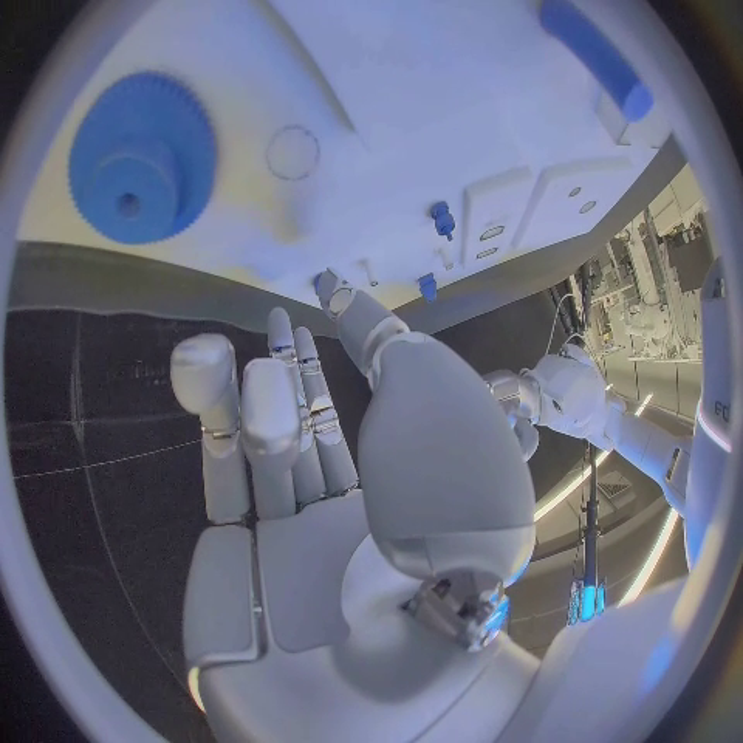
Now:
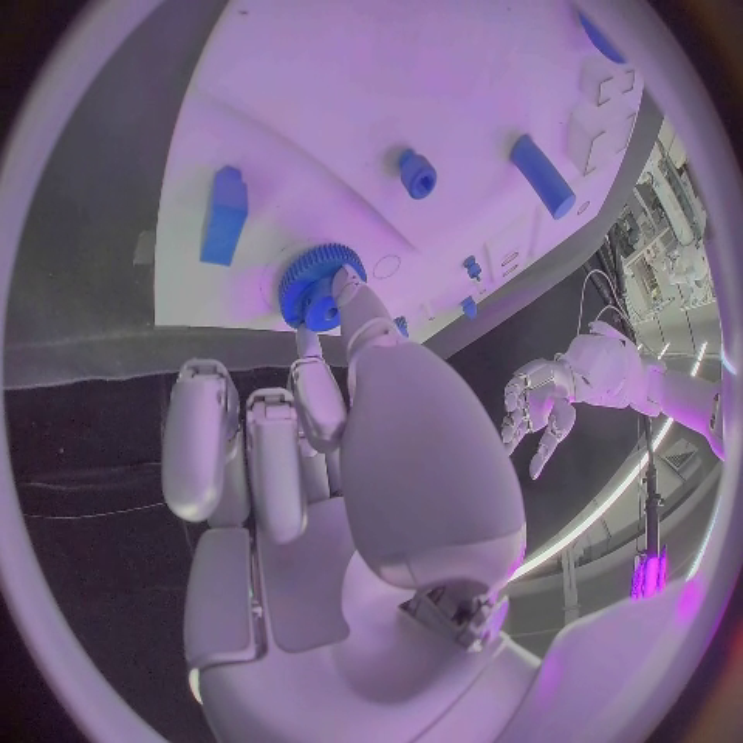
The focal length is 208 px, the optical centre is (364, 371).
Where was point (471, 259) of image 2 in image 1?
[443, 206]
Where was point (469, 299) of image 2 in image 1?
[430, 277]
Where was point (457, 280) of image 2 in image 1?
[420, 235]
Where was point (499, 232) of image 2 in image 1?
[490, 179]
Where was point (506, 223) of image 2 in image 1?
[503, 169]
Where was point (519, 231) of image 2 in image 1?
[514, 194]
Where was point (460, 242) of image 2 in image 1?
[432, 161]
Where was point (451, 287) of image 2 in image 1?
[408, 245]
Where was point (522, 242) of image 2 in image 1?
[512, 215]
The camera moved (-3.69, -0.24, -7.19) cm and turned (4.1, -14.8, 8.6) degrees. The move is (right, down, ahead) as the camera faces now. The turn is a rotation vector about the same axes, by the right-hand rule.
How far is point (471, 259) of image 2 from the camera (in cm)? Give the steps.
Same point in image 1: (443, 206)
Lens distortion: too large to triangulate
Depth: about 18.1 cm
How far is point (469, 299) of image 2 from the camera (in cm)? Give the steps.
Same point in image 1: (430, 277)
Lens distortion: too large to triangulate
Depth: about 28.0 cm
